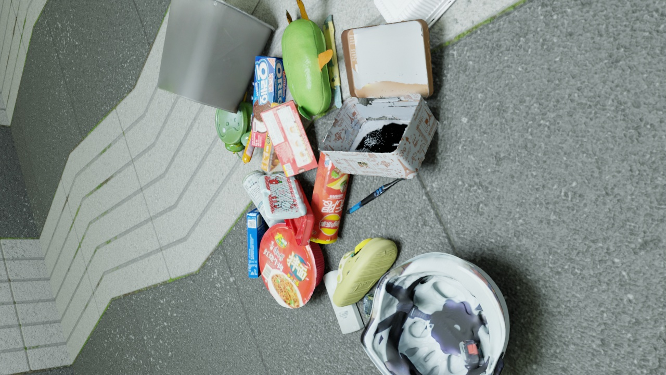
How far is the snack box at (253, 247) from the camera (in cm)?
116.4
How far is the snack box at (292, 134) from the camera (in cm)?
102.4
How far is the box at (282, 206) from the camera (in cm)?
101.0
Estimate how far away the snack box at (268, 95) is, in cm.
109.6
